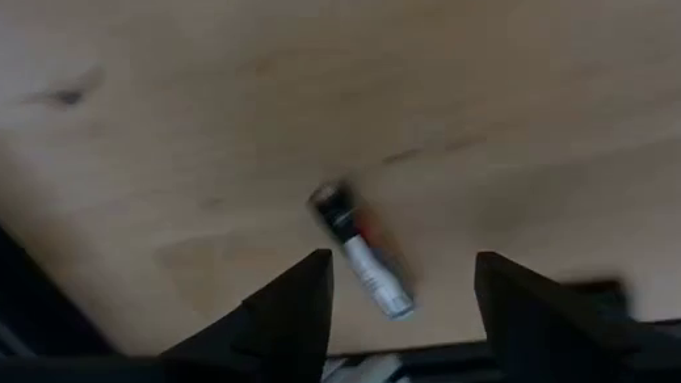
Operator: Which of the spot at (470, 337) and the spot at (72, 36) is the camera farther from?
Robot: the spot at (470, 337)
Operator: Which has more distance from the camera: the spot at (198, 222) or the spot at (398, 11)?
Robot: the spot at (198, 222)
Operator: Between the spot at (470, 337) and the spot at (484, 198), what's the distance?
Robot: about 5.1cm
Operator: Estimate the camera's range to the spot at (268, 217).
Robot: about 11.7cm
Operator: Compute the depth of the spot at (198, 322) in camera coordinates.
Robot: about 15.1cm
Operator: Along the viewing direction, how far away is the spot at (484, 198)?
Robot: about 10.1cm
